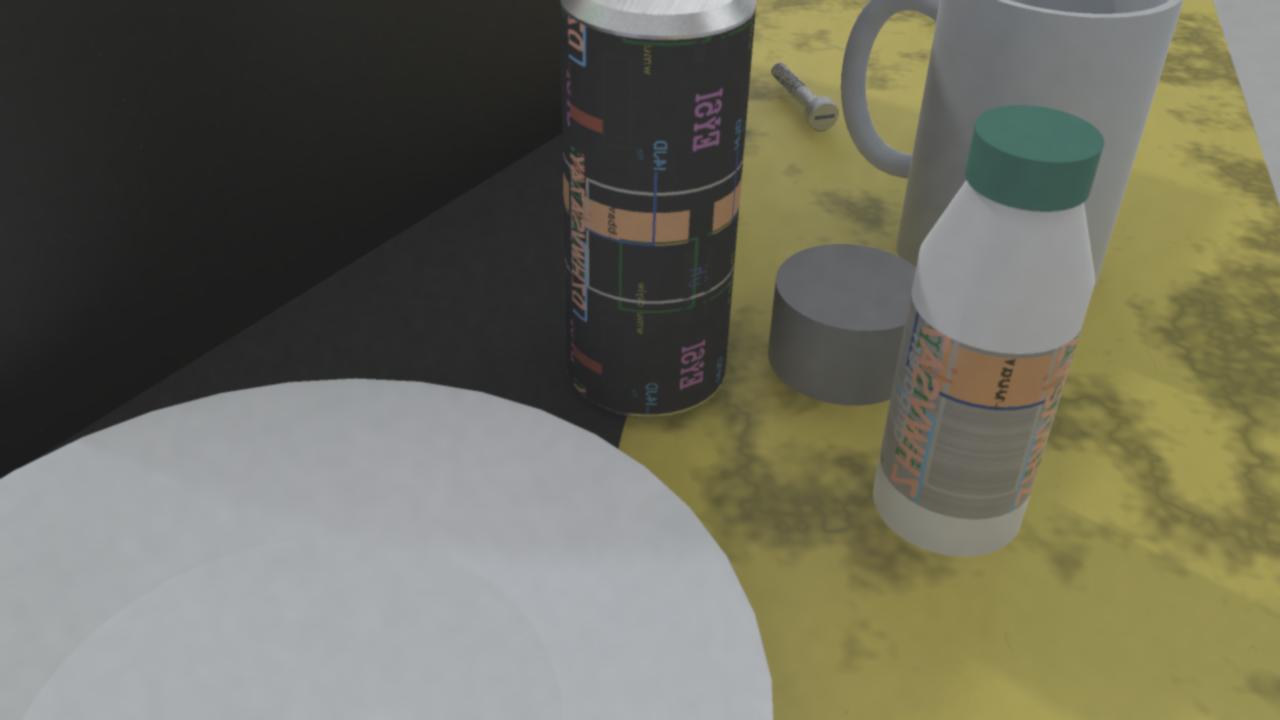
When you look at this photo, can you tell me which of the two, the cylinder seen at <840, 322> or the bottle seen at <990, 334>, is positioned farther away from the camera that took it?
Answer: cylinder
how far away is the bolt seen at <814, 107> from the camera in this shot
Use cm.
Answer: 54.2
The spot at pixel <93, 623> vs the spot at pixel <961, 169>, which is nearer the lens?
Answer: spot at pixel <93, 623>
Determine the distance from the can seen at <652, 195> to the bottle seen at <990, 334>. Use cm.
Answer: 9.8
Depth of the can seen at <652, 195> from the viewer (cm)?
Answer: 32.8
